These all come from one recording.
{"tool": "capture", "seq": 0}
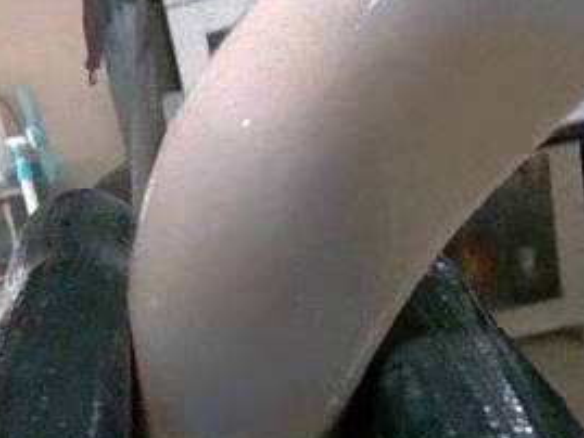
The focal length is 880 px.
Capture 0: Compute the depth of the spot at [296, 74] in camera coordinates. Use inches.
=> 2.3 inches.
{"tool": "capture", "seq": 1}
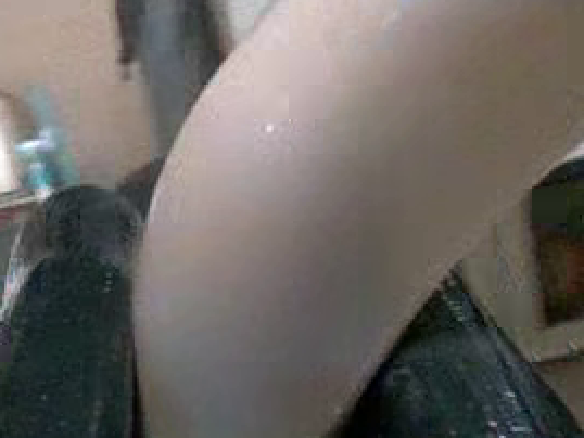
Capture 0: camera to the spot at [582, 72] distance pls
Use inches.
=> 2.5 inches.
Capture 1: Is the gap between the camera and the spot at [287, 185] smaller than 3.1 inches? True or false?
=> True.
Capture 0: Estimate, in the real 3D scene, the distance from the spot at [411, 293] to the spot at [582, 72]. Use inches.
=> 0.8 inches.
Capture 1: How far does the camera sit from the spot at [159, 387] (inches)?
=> 2.5 inches.
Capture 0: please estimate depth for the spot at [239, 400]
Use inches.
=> 2.5 inches.
